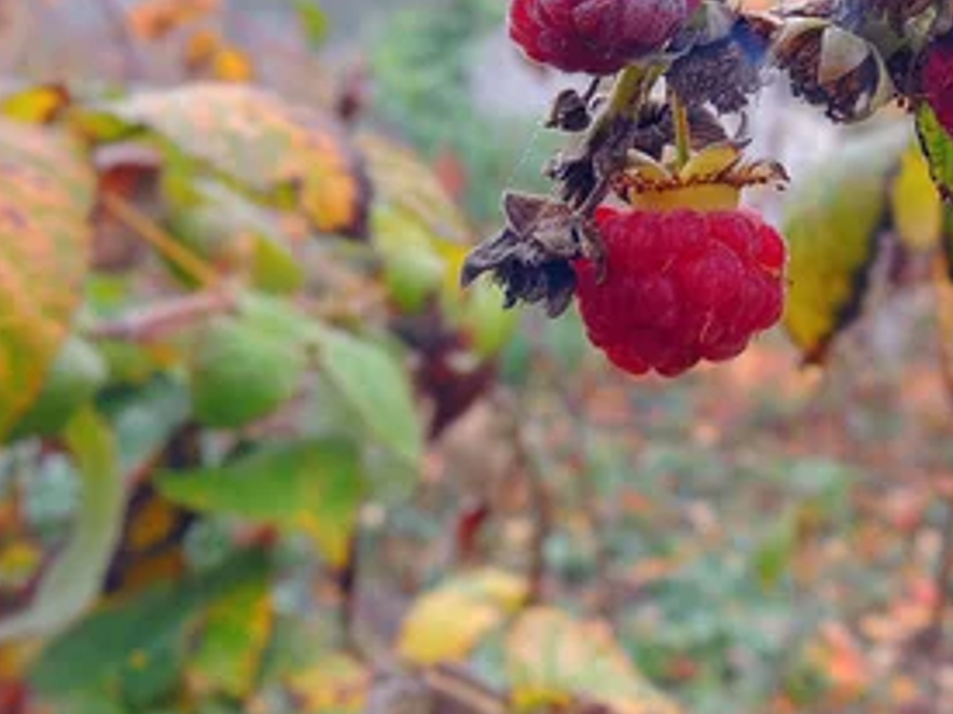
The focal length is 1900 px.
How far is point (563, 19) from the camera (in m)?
0.147
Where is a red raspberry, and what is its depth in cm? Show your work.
Location: (680, 285)
Endpoints: (580, 310), (784, 261)
Size in pixels = sqrt((784 - 580)**2 + (310 - 261)**2) = 210 px
Physical size ~ 1.8 cm
Distance = focal length * physical size / size in pixels = 1900 * 1.8 / 210 = 16.3 cm
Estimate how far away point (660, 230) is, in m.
0.166
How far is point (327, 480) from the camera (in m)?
0.343
